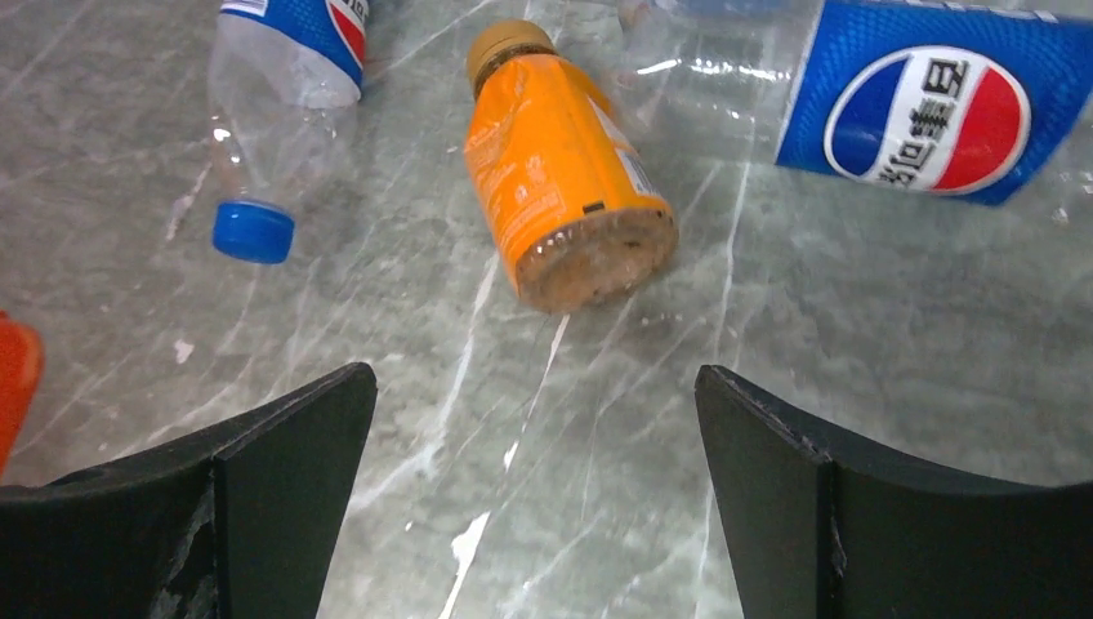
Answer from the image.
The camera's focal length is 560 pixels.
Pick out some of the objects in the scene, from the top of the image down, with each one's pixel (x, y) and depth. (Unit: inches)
1. clear plastic Pepsi bottle: [285, 76]; 9.6 in
2. clear plastic Pepsi bottle: [973, 103]; 6.3 in
3. orange bottle: [575, 218]; 6.8 in
4. orange plastic object: [21, 348]; 11.5 in

